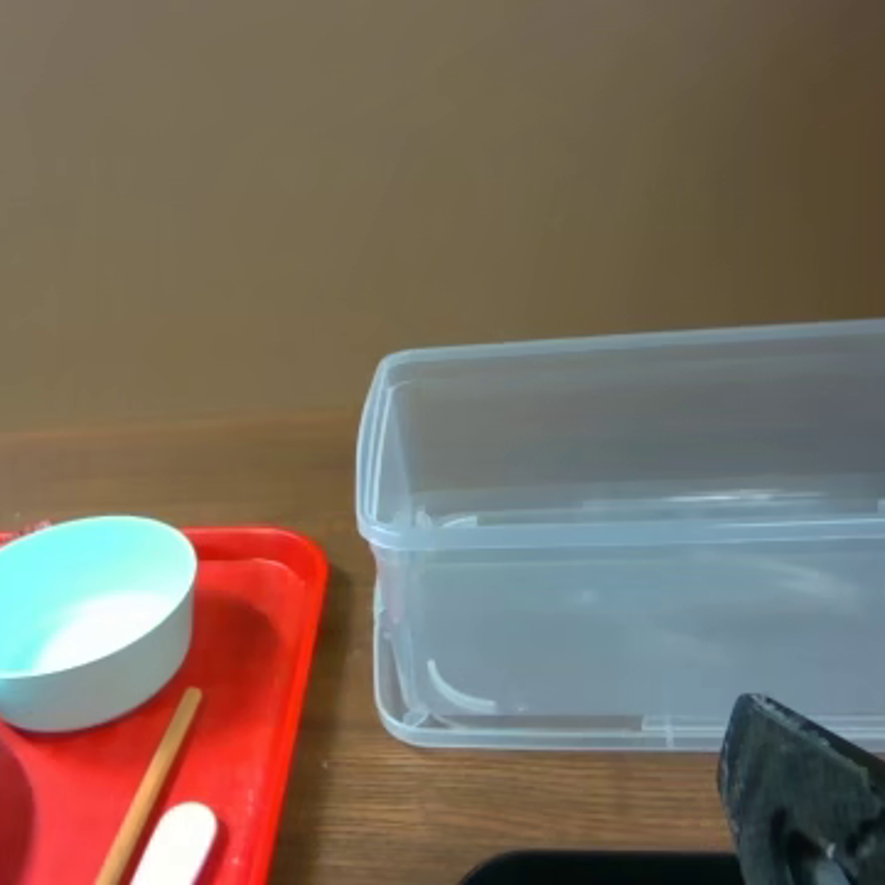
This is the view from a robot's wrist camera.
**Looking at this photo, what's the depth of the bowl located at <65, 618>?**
About 15.9 inches from the camera.

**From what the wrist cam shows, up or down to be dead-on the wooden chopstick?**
Shift down.

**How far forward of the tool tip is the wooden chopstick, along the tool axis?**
Looks like 5.1 inches.

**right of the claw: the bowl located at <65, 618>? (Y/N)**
N

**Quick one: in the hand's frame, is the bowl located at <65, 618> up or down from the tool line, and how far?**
Move 7.0 inches down.

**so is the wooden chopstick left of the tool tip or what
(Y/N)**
Y

